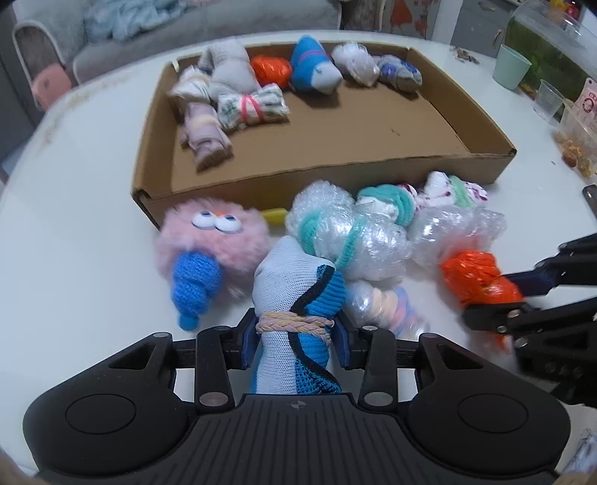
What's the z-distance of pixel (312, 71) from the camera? around 24.1 cm
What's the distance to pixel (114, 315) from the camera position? around 16.9 cm
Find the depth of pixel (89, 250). around 19.2 cm
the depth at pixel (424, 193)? around 18.9 cm
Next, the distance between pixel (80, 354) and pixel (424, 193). around 28.7 cm
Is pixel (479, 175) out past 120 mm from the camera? yep
